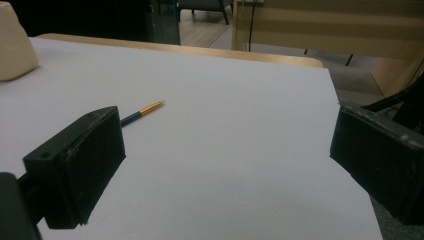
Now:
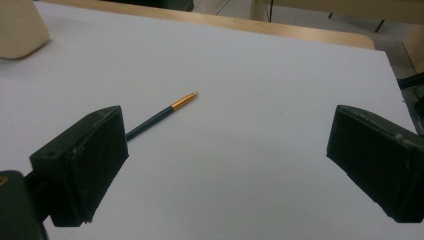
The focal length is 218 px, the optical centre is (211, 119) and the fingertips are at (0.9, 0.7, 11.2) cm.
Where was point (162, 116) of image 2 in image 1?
[130, 120]
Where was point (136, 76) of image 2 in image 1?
[113, 91]
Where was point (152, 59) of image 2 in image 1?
[129, 78]
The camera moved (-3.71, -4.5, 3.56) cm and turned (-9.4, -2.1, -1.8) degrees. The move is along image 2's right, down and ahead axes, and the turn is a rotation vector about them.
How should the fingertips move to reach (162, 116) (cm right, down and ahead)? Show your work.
In image 1: (130, 120)
Lens distortion: small
Corrected for the turn = (130, 120) rotated by (9.4, 2.1, 1.8) degrees = (139, 82)
Shift in y = 82 - 116 = -34 px
Pixels from centre = 82 - 119 = -37 px
Depth = (focal length * move down - pixels from centre * move ahead) / shift = (218 * (-4.5) - (-37) * 3.56) / (-34) = (-981 - (-131.72)) / (-34) = -849.28 / (-34) = 25.0 cm
Right of the camera = (x - centre x) * depth / focal length = (162 - 211) * 25.0 / 218 = -5.6 cm
Down from the camera = (y - centre y) * depth / focal length = (116 - 119) * 25.0 / 218 = -0.3 cm
From the fingertips = (right, down, depth) - fingertips = (-5.6, -0.3, 25.0) - (0.9, 0.7, 11.2) = (-6.5, -1.0, 13.8) cm
Between the fingers? no
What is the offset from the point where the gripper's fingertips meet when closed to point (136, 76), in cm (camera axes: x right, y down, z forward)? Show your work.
In image 1: (113, 91)
Lens distortion: small
Corrected for the turn = (113, 91) rotated by (9.4, 2.1, 1.8) degrees = (121, 51)
Shift in y = 51 - 76 = -25 px
Pixels from centre = 51 - 119 = -68 px
Depth = (focal length * move down - pixels from centre * move ahead) / shift = (218 * (-4.5) - (-68) * 3.56) / (-25) = (-981 - (-242.08)) / (-25) = -738.92 / (-25) = 29.6 cm
Right of the camera = (x - centre x) * depth / focal length = (136 - 211) * 29.6 / 218 = -10.2 cm
Down from the camera = (y - centre y) * depth / focal length = (76 - 119) * 29.6 / 218 = -5.8 cm
From the fingertips = (right, down, depth) - fingertips = (-10.2, -5.8, 29.6) - (0.9, 0.7, 11.2) = (-11.1, -6.5, 18.4) cm
Between the fingers? no
